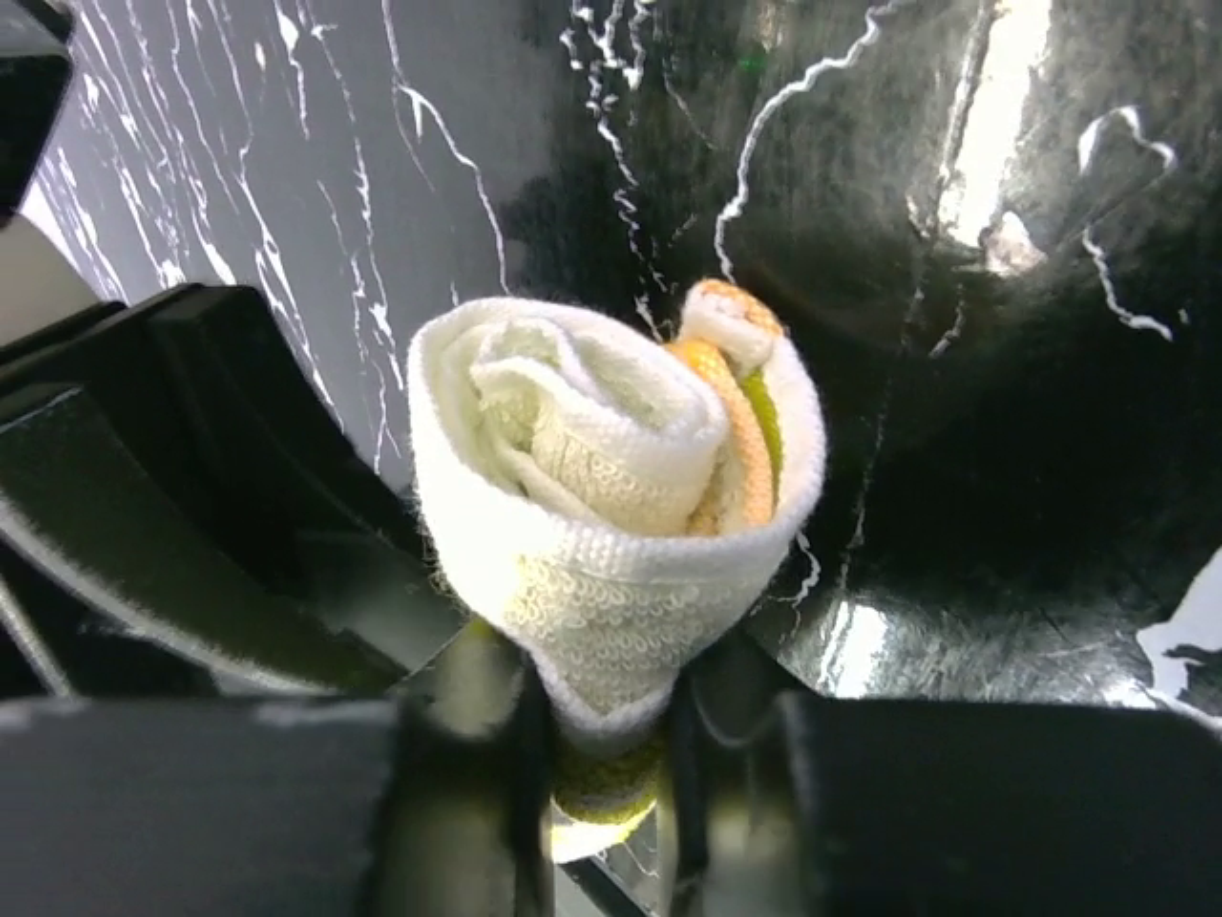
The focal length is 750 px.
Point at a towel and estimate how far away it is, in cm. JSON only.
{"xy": [617, 486], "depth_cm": 8.8}
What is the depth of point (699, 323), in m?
0.106
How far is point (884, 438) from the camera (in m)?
0.105
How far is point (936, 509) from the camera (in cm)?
10.4
